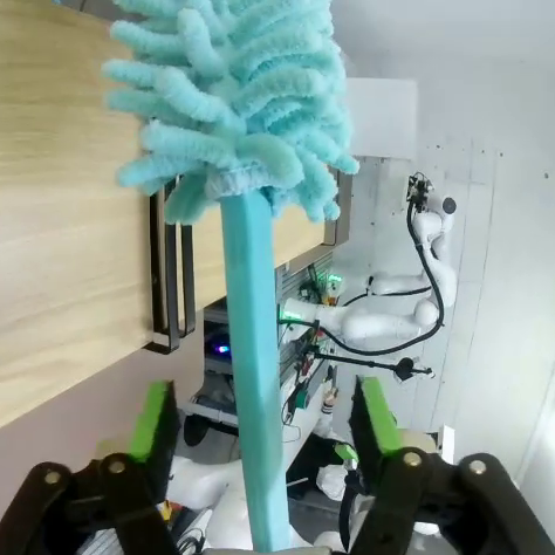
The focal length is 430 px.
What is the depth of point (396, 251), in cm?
320.0
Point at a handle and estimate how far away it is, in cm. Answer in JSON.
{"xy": [254, 386], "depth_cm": 11.9}
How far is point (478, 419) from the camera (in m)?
3.336
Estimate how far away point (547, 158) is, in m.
2.495
